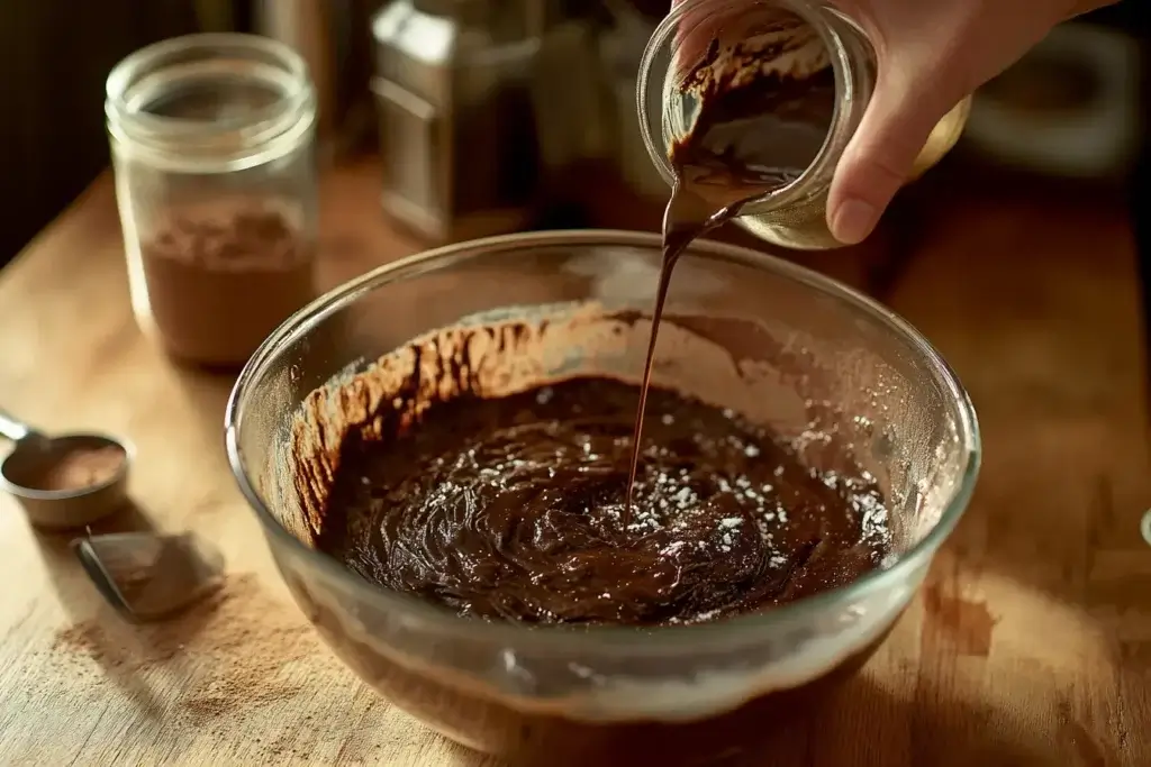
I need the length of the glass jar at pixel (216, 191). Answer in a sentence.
It's 5.5 inches long.
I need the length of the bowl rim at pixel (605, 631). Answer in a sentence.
It's 9.2 inches long.
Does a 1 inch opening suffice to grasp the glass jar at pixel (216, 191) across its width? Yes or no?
No.
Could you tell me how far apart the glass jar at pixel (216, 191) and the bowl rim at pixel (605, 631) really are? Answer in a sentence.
My estimate is 13.6 inches.
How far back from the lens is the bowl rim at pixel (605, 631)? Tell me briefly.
Roughly 22.4 inches.
